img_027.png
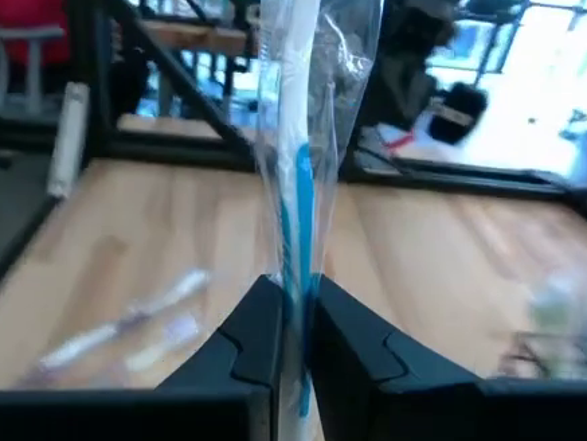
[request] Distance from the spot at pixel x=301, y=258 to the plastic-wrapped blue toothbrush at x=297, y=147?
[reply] roughly 2.6 centimetres
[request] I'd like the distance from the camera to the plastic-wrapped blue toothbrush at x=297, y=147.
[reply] roughly 10.2 centimetres
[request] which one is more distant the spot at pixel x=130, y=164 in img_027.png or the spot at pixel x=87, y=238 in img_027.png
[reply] the spot at pixel x=130, y=164 in img_027.png
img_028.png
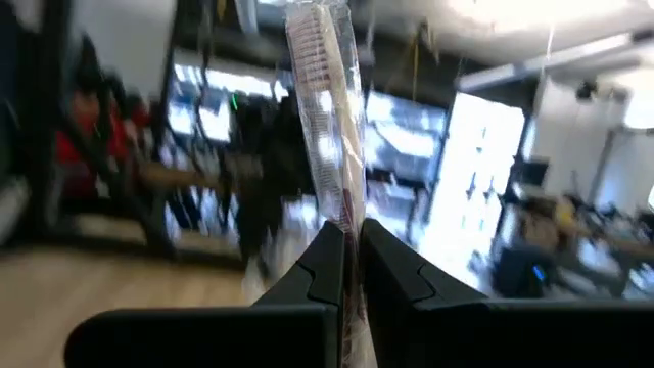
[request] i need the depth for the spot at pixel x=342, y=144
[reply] roughly 10.4 centimetres
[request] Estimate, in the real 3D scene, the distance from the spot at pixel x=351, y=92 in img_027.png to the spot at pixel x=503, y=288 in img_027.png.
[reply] roughly 46.0 centimetres
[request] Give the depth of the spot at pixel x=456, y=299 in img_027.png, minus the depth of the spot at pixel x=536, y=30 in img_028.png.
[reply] -325.7 centimetres
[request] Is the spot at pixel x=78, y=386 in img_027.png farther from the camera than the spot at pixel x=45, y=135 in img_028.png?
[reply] no
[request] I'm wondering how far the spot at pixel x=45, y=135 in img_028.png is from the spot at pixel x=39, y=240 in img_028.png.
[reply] roughly 17.3 centimetres
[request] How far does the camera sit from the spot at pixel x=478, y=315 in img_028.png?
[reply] roughly 4.0 centimetres
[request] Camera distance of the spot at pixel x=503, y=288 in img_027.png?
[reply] roughly 50.0 centimetres
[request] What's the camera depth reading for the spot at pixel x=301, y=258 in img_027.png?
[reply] roughly 9.7 centimetres
